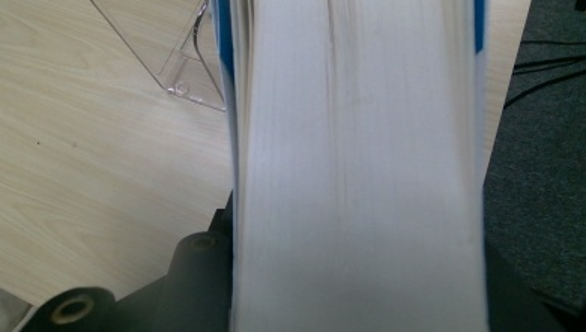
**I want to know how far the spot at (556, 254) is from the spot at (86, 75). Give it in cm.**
112 cm

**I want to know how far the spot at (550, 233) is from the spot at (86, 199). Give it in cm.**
109 cm

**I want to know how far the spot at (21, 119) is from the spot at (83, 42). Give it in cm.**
11 cm

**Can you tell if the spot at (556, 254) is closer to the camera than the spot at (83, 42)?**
Nope

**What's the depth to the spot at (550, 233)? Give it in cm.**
90 cm

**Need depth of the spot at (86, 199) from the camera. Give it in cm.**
32 cm

